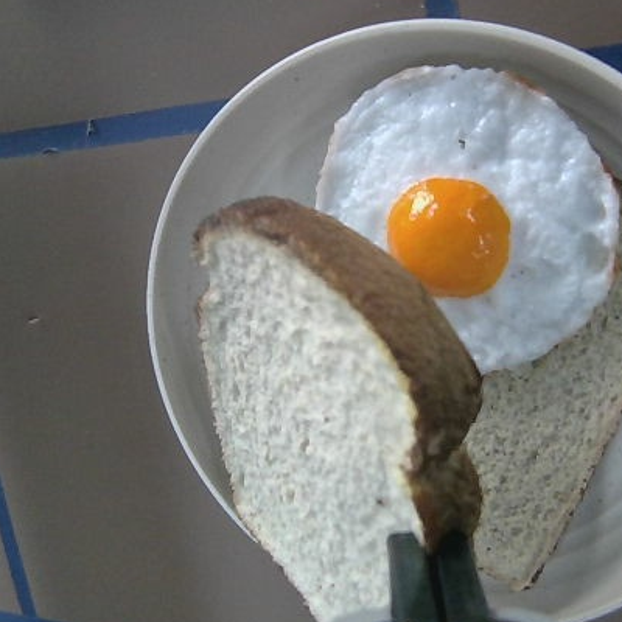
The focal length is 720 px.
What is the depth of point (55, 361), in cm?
31.5
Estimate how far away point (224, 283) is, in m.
0.177
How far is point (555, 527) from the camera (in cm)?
22.9
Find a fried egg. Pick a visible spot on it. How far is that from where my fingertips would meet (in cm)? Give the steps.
Where the fingertips would meet: pixel (428, 579), depth ≈ 16.0 cm
Fried egg: pixel (471, 210), depth ≈ 20.1 cm
Forward = object depth − fingertip depth = 20.1 − 16.0 = 4.1 cm
Right of the fingertips ≈ 1.5 cm
Down from the fingertips ≈ -8.8 cm
Distance = √(forward² + right² + down²) = √(4.1² + 1.5² + (-8.8)²) = 9.8 cm
